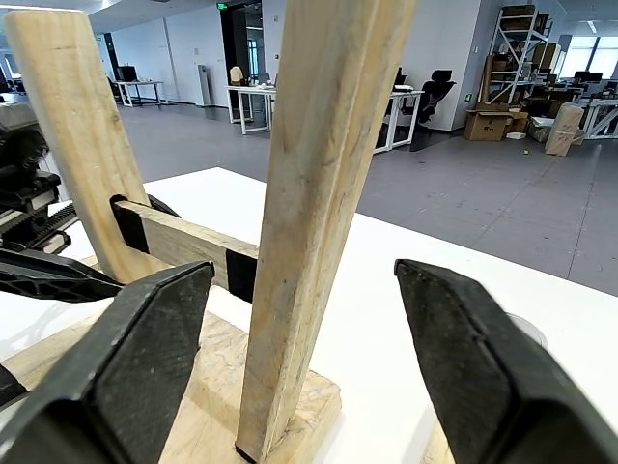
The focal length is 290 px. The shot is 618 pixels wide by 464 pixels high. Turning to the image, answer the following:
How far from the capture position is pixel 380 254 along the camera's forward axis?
0.39m

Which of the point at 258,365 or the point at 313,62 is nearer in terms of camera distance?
the point at 313,62

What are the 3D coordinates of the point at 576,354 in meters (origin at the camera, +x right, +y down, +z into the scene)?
(0.233, 0.088, 0.250)

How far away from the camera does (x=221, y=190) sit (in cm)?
60.4

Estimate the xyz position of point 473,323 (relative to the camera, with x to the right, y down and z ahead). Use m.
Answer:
(0.035, 0.015, 0.061)

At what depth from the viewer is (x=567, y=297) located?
31.1 centimetres

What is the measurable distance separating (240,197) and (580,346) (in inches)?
20.46

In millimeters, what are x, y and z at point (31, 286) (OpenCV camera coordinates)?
(-154, 20, 165)

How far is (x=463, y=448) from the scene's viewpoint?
2.54 inches

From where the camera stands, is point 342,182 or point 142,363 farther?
point 342,182

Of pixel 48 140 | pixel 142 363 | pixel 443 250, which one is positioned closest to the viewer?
pixel 142 363

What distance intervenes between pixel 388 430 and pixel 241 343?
0.12 metres

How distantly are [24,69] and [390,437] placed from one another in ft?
0.92

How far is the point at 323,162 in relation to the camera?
3.25 inches

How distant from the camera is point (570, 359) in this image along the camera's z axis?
24.6 cm

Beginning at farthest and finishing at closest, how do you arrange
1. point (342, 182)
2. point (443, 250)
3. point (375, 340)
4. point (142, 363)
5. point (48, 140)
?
1. point (443, 250)
2. point (375, 340)
3. point (48, 140)
4. point (342, 182)
5. point (142, 363)

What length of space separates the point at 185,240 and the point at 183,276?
68 millimetres

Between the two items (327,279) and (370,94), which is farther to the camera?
(327,279)

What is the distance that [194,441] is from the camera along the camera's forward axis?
6.75 inches

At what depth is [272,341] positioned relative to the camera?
12.2 cm

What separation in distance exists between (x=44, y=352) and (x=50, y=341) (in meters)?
0.01

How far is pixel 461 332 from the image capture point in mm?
64
